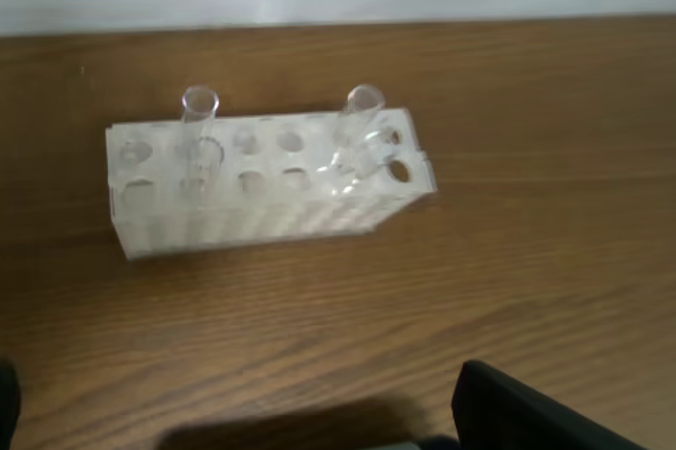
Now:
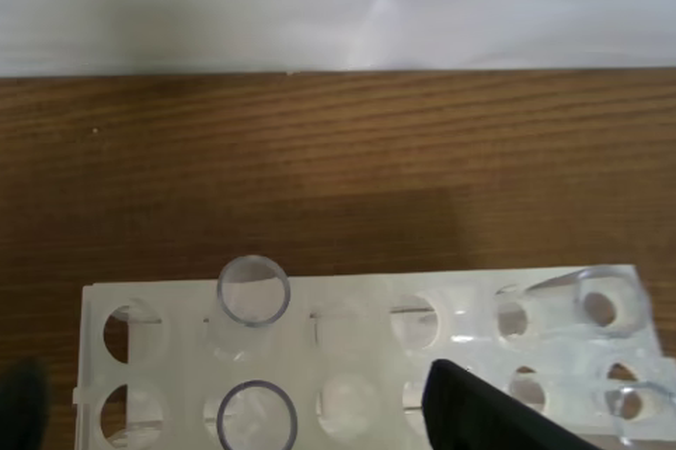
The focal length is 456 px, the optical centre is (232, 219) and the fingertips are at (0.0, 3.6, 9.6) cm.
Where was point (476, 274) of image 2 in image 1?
[324, 115]
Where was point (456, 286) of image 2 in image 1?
[312, 122]
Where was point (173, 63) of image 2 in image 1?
[132, 23]
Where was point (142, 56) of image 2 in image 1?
[110, 18]
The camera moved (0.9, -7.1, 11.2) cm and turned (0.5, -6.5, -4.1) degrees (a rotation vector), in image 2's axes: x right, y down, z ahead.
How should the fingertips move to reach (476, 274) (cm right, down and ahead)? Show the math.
Same point in image 1: (324, 115)
Lens distortion: small
With the camera's turn undone = (324, 115) rotated by (-0.5, 6.5, 4.1) degrees = (386, 125)
Shift in y = 125 - 274 = -149 px
Pixels from centre = 125 - 219 = -94 px
Depth = (focal length * move down - pixels from centre * move ahead) / shift = (456 * (-7.1) - (-94) * 11.2) / (-149) = (-3237.6 - (-1052.8)) / (-149) = -2184.8 / (-149) = 14.7 cm
Right of the camera = (x - centre x) * depth / focal length = (476 - 232) * 14.7 / 456 = 7.9 cm
Down from the camera = (y - centre y) * depth / focal length = (274 - 219) * 14.7 / 456 = 1.8 cm
Offset = (right, down, depth) - fingertips = (7.9, 1.8, 14.7) - (0.0, 3.6, 9.6) = (7.9, -1.8, 5.1) cm
Between the fingers? no
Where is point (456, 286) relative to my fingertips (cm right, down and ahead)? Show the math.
Same point in image 1: (312, 122)
Lens distortion: small
With the camera's turn undone = (312, 122) rotated by (-0.5, 6.5, 4.1) degrees = (373, 132)
Shift in y = 132 - 286 = -154 px
Pixels from centre = 132 - 219 = -87 px
Depth = (focal length * move down - pixels from centre * move ahead) / shift = (456 * (-7.1) - (-87) * 11.2) / (-154) = (-3237.6 - (-974.4)) / (-154) = -2263.2 / (-154) = 14.7 cm
Right of the camera = (x - centre x) * depth / focal length = (456 - 232) * 14.7 / 456 = 7.2 cm
Down from the camera = (y - centre y) * depth / focal length = (286 - 219) * 14.7 / 456 = 2.2 cm
Offset = (right, down, depth) - fingertips = (7.2, 2.2, 14.7) - (0.0, 3.6, 9.6) = (7.2, -1.4, 5.1) cm
Between the fingers? no
